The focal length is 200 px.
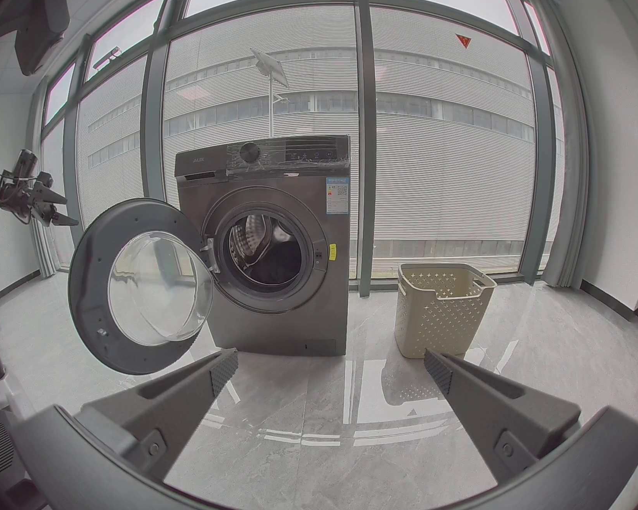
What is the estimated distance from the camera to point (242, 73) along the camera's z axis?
37.58 inches

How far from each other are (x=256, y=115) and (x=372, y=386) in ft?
4.994

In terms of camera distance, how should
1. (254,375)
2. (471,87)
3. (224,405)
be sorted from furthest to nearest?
1. (471,87)
2. (254,375)
3. (224,405)

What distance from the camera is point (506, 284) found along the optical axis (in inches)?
48.00

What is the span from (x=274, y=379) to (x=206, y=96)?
5.456ft

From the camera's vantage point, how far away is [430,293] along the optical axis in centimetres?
62.4

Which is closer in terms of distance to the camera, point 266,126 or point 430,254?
point 266,126

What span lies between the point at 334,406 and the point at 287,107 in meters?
1.484

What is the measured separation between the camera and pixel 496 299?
1065 mm

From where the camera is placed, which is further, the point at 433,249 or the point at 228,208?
the point at 433,249

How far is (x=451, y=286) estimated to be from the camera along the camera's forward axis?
0.850 meters

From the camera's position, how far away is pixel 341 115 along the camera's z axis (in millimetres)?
1033

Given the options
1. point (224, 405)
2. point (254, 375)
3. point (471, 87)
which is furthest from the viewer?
point (471, 87)

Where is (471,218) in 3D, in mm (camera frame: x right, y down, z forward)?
(1047, -245, 1154)

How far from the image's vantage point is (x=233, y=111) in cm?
104.6

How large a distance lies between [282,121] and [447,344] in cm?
144.3

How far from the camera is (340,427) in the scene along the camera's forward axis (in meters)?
0.507

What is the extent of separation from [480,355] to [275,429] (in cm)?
88.1

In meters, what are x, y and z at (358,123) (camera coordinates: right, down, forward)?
(0.230, -0.773, 1.033)

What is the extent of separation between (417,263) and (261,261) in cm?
66.5

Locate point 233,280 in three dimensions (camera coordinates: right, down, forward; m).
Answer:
(-0.309, 0.094, 0.700)

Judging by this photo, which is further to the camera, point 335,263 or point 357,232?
point 357,232

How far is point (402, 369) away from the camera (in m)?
0.705
